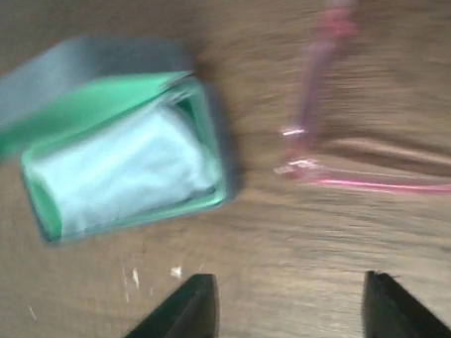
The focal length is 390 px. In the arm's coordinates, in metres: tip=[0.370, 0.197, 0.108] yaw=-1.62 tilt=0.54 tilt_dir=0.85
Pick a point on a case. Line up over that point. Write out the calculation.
Case: pixel (88, 82)
Where the gripper would land: (375, 211)
Offset right in the image ≈ -0.084 m
Offset up in the image ≈ 0.056 m
Image right, in the arm's axes = (cos(yaw), sin(yaw)) = (cos(-1.62), sin(-1.62)) = (-0.049, -0.999)
Image up, in the arm's axes = (-sin(yaw), cos(yaw)) = (0.999, -0.049)
Move = offset right × image right + offset up × image up = -0.084 × (-0.049, -0.999) + 0.056 × (0.999, -0.049) = (0.060, 0.081) m
Target = tip + move = (0.370, 0.197) + (0.060, 0.081) = (0.430, 0.278) m
Distance to move = √(0.060² + 0.081²) = 0.101 m
Lined up already (within 0.02 m)? 0.101 ≥ 0.02, so no
